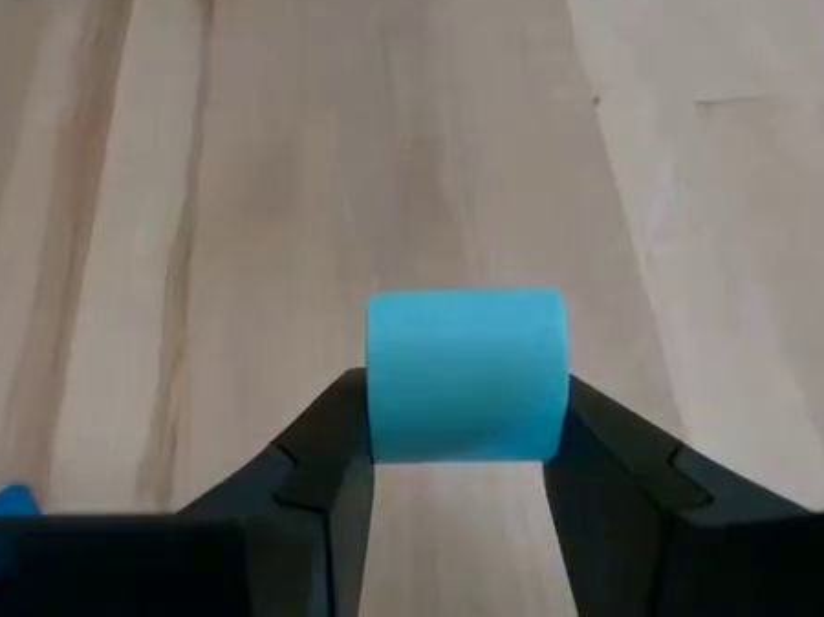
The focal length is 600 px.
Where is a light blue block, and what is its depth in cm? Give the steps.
Pixel: (466, 345)
Endpoints: (369, 377), (568, 374)
Size in pixels = √((568 - 369)² + (377 - 374)²) = 199 px
True size ≈ 2.9 cm
Distance = focal length · true size / size in pixels = 600 · 2.9 / 199 = 8.7 cm
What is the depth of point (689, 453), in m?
0.072
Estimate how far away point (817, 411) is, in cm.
21.5
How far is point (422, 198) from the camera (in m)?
0.263
